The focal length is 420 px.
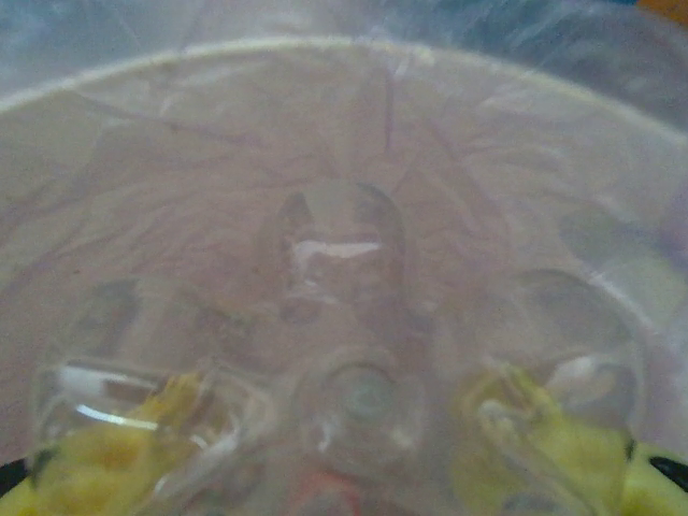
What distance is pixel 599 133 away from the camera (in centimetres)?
10.8

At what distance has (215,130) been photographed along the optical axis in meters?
0.11

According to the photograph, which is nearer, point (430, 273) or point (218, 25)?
point (218, 25)

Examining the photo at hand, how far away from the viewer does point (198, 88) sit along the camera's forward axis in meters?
0.10

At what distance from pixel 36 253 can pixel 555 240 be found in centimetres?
15.8

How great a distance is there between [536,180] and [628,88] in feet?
0.11

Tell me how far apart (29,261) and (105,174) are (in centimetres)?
3.3

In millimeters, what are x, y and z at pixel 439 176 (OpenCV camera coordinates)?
(32, -27, 139)

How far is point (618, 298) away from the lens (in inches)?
5.73

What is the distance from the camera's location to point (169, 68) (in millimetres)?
94

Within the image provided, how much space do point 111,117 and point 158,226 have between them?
4.8cm

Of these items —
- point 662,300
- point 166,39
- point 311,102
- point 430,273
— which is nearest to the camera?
point 166,39

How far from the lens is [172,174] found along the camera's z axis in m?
0.12

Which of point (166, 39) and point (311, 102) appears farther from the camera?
point (311, 102)

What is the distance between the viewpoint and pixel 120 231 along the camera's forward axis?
0.423ft

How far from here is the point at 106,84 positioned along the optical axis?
0.09m

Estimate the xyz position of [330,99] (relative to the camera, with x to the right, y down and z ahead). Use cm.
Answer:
(-0.3, -4.2, 11.3)
